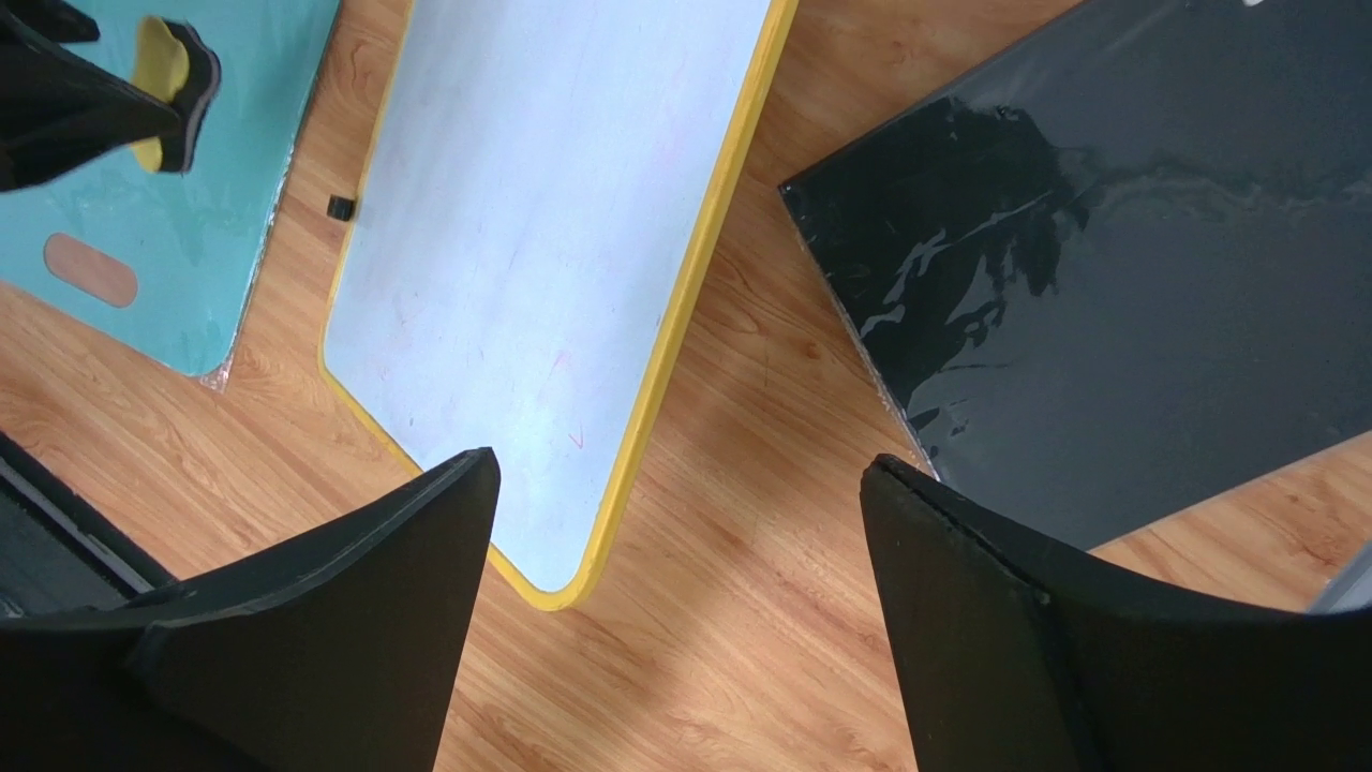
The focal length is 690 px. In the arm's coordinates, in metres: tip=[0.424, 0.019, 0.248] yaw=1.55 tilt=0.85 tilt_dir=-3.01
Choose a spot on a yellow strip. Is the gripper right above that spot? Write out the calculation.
Yellow strip: at (569, 596)
Spot straight below the gripper: (755, 396)
Error right in the image ≈ -0.046 m
Error up in the image ≈ -0.054 m
Image right, in the arm's axes = (cos(yaw), sin(yaw)) = (cos(1.55), sin(1.55)) = (0.021, 1.000)
Image up, in the arm's axes = (-sin(yaw), cos(yaw)) = (-1.000, 0.021)
Move = error right × image right + error up × image up = -0.046 × (0.021, 1.000) + (-0.054) × (-1.000, 0.021) = (0.053, -0.047) m
Goal = tip + move = (0.424, 0.019) + (0.053, -0.047) = (0.477, -0.028) m
Distance to move = √(0.053² + (-0.047)²) = 0.071 m
Lined up (within 0.02 m)? 0.071 ≥ 0.02, so no
